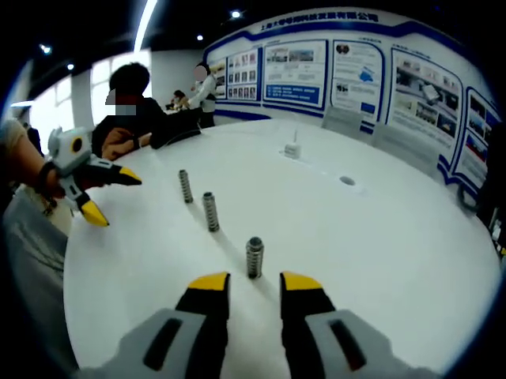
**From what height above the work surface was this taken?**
~16.7 centimeters

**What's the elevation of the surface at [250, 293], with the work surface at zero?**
~0.0 centimeters

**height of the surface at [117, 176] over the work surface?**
~6.8 centimeters

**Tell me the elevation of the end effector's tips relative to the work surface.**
~4.4 centimeters

